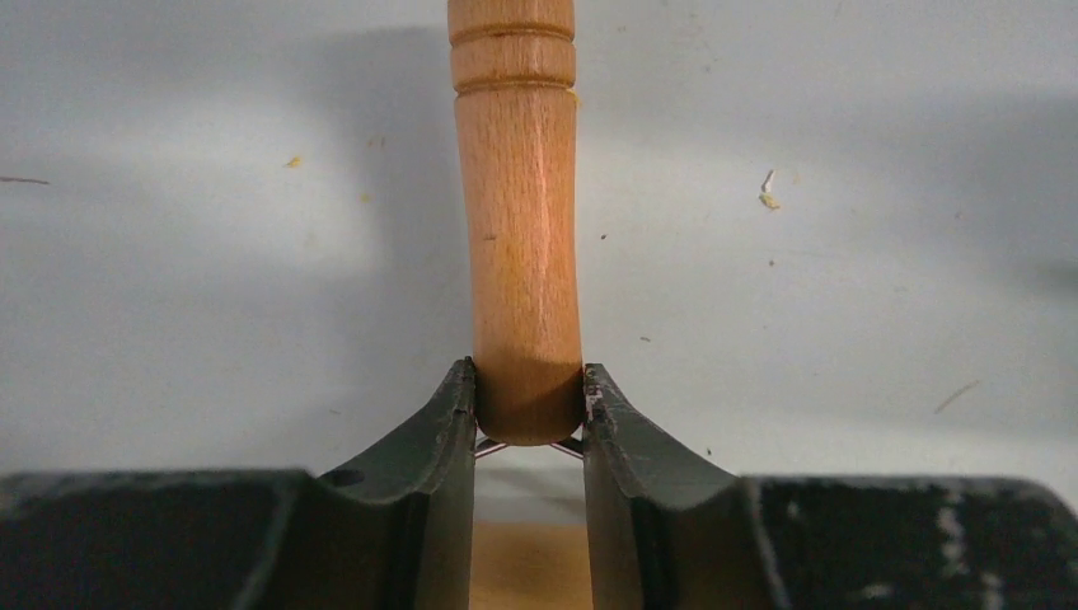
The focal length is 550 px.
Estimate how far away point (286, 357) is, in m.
0.179
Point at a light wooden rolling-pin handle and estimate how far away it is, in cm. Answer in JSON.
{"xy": [510, 37], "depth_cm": 11.2}
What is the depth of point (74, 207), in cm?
18.0
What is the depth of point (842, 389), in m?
0.163
